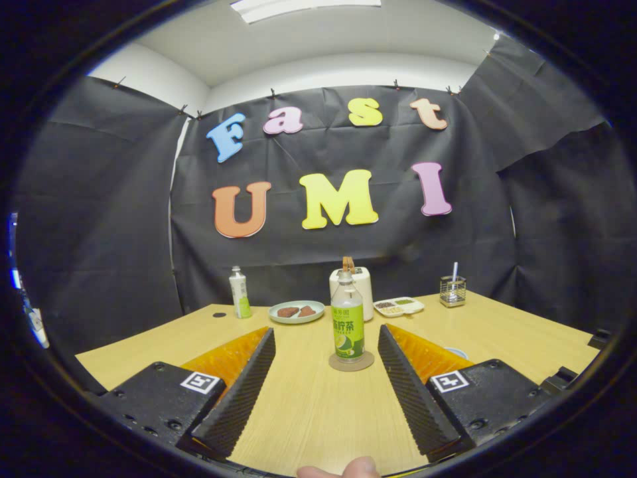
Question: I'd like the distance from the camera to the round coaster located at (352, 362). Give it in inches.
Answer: 13.3 in

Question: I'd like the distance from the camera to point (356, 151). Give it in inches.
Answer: 36.5 in

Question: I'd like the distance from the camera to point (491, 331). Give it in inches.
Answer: 12.6 in

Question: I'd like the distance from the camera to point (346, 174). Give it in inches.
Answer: 36.4 in

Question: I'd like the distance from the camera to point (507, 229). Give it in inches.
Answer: 30.3 in

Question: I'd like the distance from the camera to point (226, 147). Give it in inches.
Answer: 38.5 in

